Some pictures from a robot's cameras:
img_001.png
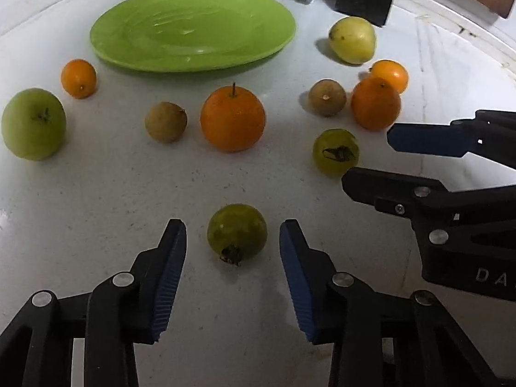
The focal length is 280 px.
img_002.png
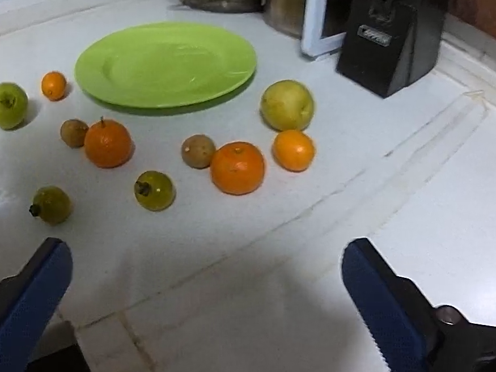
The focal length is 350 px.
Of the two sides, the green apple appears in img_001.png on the left.
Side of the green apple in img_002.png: left.
